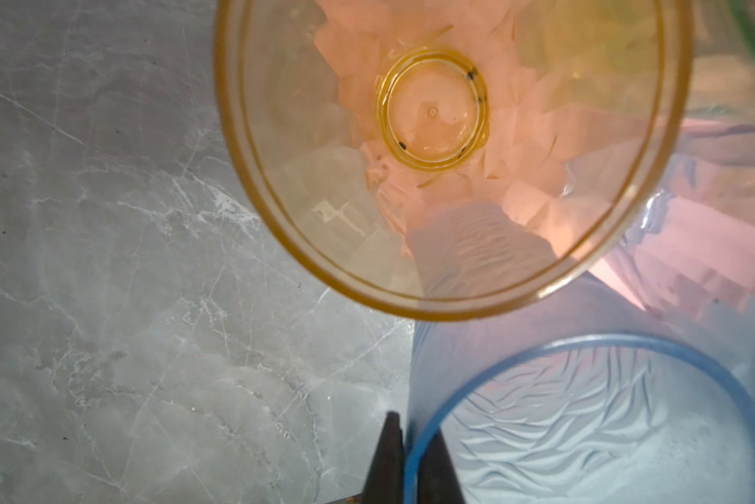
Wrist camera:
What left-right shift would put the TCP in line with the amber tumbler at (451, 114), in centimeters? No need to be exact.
Around 2 cm right.
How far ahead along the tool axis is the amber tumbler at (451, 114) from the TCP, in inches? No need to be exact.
Looks like 6 in.
